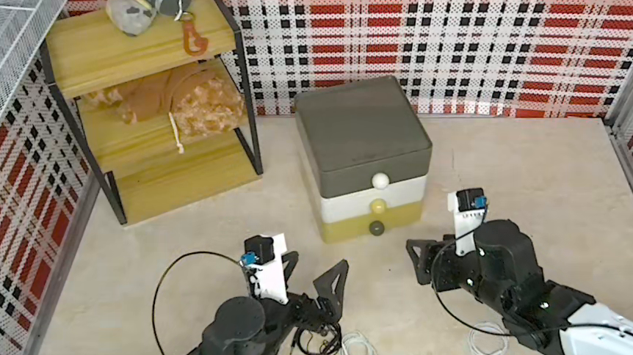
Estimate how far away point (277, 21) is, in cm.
109.0
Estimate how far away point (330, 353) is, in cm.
89.0
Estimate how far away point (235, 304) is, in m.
0.62
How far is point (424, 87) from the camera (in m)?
1.24
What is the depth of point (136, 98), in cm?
91.4
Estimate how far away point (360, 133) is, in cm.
92.3
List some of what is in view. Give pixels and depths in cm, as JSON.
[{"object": "grey top drawer", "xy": [361, 133], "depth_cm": 92.4}, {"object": "wooden three-tier shelf", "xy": [152, 108], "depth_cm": 91.7}, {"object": "orange carabiner toy", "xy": [195, 45], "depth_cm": 86.8}, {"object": "brown plush bear", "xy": [203, 101], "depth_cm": 90.0}]
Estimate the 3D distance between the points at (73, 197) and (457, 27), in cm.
88.4
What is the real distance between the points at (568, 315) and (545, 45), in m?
0.71
